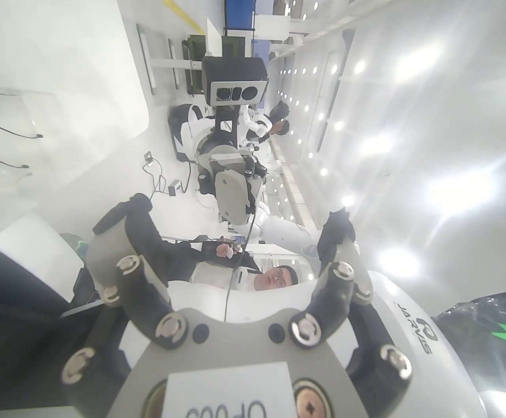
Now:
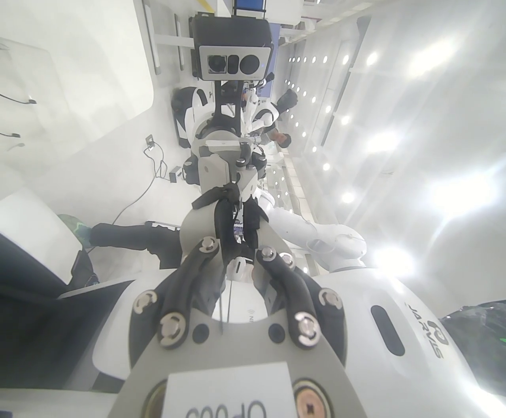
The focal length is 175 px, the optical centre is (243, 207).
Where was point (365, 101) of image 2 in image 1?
[356, 107]
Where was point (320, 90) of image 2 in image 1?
[311, 99]
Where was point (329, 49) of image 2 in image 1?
[318, 60]
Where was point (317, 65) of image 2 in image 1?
[307, 76]
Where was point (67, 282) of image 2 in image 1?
[69, 300]
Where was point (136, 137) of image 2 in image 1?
[134, 155]
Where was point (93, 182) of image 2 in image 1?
[94, 200]
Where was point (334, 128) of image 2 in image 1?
[328, 134]
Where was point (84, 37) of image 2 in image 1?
[84, 74]
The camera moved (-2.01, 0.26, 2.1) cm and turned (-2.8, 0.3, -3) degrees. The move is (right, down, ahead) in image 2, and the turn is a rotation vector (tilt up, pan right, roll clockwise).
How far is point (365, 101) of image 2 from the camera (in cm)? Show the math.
Same point in image 1: (356, 107)
Lens distortion: small
With the camera's turn undone = (356, 107) rotated by (2.8, -0.3, 3) degrees = (363, 102)
Shift in x = 363 − 365 = -2 px, too small to triangulate
Depth by eye ≈ 424.7 cm
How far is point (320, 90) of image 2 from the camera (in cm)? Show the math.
Same point in image 1: (311, 99)
Lens distortion: small
With the camera's turn undone = (311, 99) rotated by (2.8, -0.3, 3) degrees = (318, 91)
Shift in x = 318 − 320 = -2 px, too small to triangulate
Depth by eye ≈ 563.7 cm
